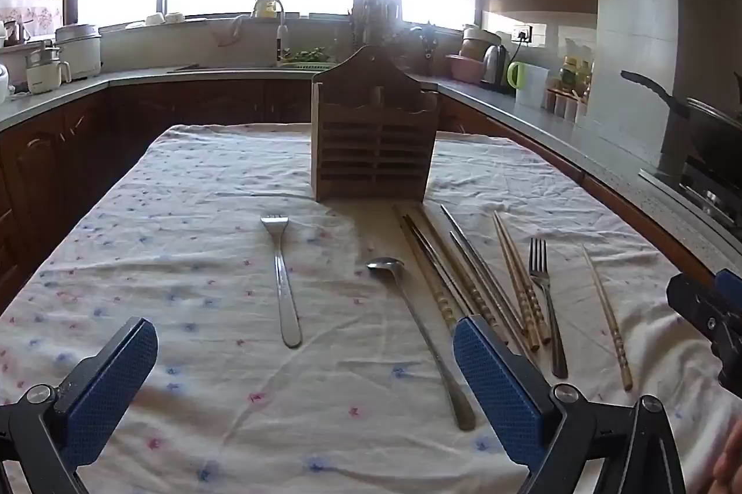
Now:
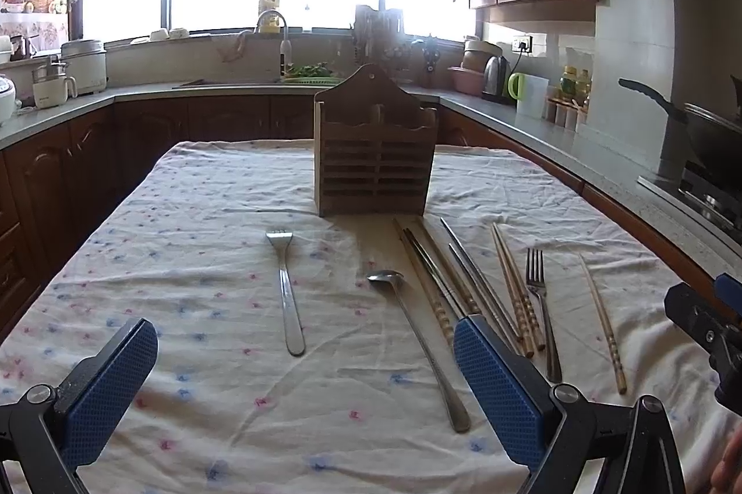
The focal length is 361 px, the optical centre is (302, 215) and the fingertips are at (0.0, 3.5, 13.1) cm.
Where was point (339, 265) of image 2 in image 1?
[337, 252]
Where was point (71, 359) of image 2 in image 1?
[57, 351]
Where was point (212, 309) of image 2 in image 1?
[204, 298]
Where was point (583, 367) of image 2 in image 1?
[589, 362]
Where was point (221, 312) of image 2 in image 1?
[213, 301]
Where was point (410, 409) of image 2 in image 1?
[413, 405]
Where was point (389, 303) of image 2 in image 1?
[390, 292]
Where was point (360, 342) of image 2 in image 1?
[360, 333]
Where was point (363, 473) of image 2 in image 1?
[363, 475]
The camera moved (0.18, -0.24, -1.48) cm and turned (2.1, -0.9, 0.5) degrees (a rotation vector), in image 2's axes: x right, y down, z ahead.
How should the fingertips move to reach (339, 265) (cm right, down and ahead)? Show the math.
In image 1: (337, 252)
Lens distortion: small
With the camera's turn undone = (337, 252) rotated by (-2.1, 0.9, -0.5) degrees = (343, 265)
Disparity in x = 343 − 339 = 4 px, too small to triangulate
Estimated depth ≈ 34.3 cm
Right of the camera ≈ 3.5 cm
Down from the camera ≈ 4.9 cm
Offset = (right, down, depth) − fingertips = (3.5, 4.9, 34.3) − (0.0, 3.5, 13.1) = (3.5, 1.4, 21.2) cm
Between the fingers? no
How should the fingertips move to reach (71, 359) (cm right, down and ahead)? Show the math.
In image 1: (57, 351)
Lens distortion: too large to triangulate
Estimated depth ≈ 21.1 cm
Right of the camera ≈ -17.1 cm
Down from the camera ≈ 10.7 cm
Offset = (right, down, depth) − fingertips = (-17.1, 10.7, 21.1) − (0.0, 3.5, 13.1) = (-17.1, 7.2, 8.0) cm
Between the fingers? no
